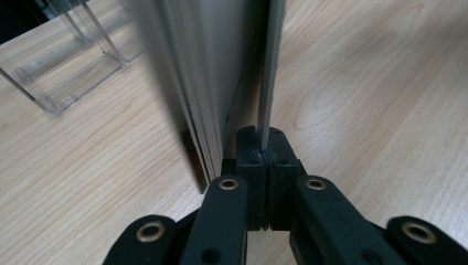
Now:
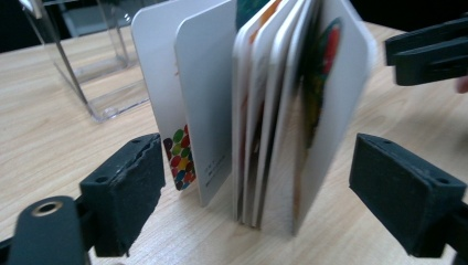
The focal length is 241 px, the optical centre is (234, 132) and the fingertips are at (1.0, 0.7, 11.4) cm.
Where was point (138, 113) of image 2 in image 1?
[99, 95]
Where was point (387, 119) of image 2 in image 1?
[399, 35]
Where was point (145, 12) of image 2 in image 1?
out of view
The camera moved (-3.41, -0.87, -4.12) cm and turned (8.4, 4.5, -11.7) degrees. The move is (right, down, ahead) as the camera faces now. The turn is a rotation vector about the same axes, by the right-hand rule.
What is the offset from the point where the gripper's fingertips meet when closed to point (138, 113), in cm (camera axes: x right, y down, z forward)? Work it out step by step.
Match in image 1: (99, 95)
Lens distortion: small
Without the rotation = (99, 95) rotated by (-8.4, -4.5, 11.7) degrees = (83, 100)
Parallax in x = 83 − 138 = -55 px
Pixels from centre = 83 − 234 = -151 px
Depth = (focal length × move right − pixels from centre × move ahead) / parallax = (241 × (-3.41) − (-151) × (-4.12)) / (-55) = (-821.81 − 622.12) / (-55) = -1443.93 / (-55) = 26.3 cm
Right of the camera = (x − centre x) × depth / focal length = (138 − 234) × 26.3 / 241 = -10.5 cm
Down from the camera = (y − centre y) × depth / focal length = (113 − 132) × 26.3 / 241 = -2.1 cm
Offset = (right, down, depth) − fingertips = (-10.5, -2.1, 26.3) − (1.0, 0.7, 11.4) = (-11.5, -2.8, 14.9) cm
Is that point where the fingertips would close? no
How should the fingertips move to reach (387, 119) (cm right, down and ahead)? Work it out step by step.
Match in image 1: (399, 35)
Lens distortion: small, but there's too little parallax to triangulate reliably
Depth ≈ 25.1 cm
Right of the camera ≈ 16.2 cm
Down from the camera ≈ -1.4 cm
Offset = (right, down, depth) − fingertips = (16.2, -1.4, 25.1) − (1.0, 0.7, 11.4) = (15.2, -2.1, 13.7) cm
Is that point where the fingertips would close? no
